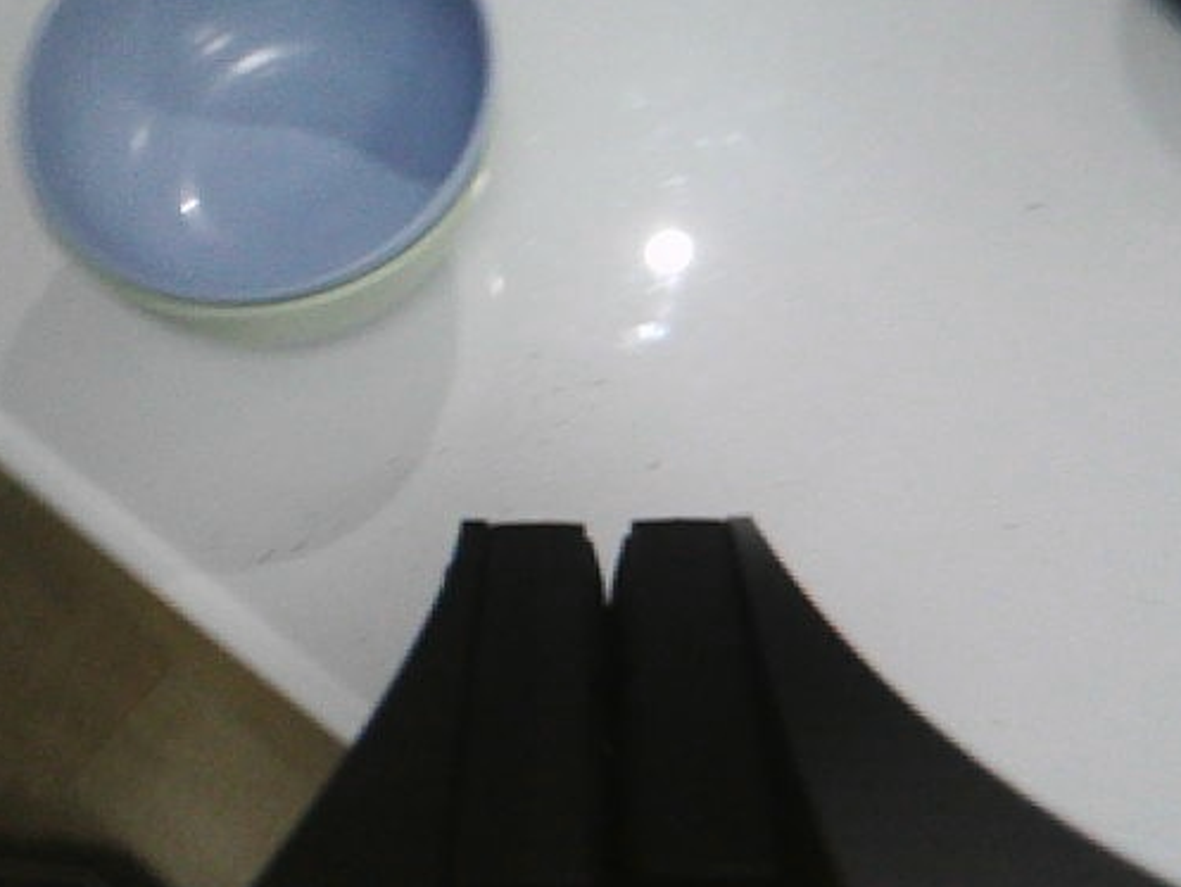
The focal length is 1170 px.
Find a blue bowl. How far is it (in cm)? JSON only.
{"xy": [257, 70], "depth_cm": 39.0}
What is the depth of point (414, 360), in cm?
37.3
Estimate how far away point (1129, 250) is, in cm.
40.7
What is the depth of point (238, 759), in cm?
100.2
